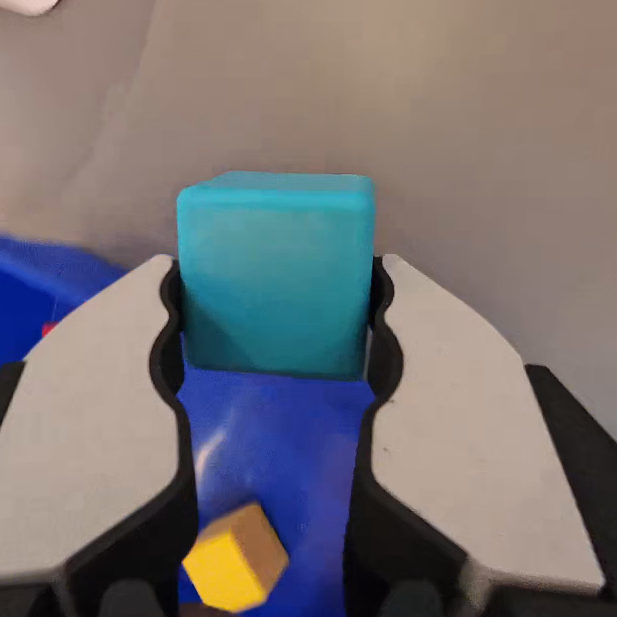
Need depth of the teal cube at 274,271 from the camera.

11.2 cm

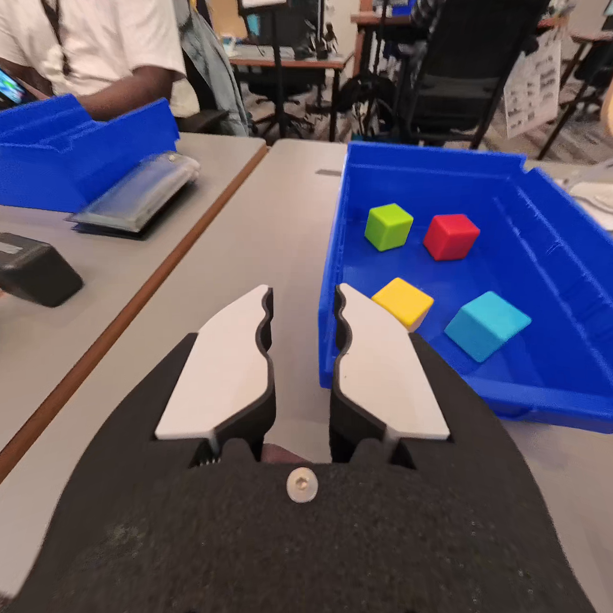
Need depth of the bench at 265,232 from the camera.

37.5 cm

